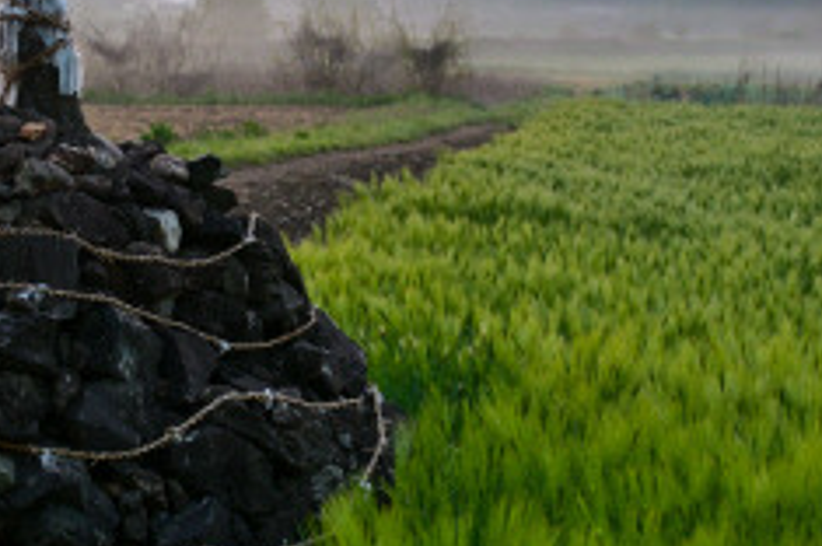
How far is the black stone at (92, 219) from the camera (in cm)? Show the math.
Edge pixels: (41, 200), (131, 238)
Actual size ≈ 40.7 cm
Size in pixels = sqrt((131 - 41)^2 + (238 - 200)^2) = 98 px
Focal length ≈ 1260 px
Depth = focal length * actual size / size in pixels = 1260 * 40.7 / 98 = 523.3 cm
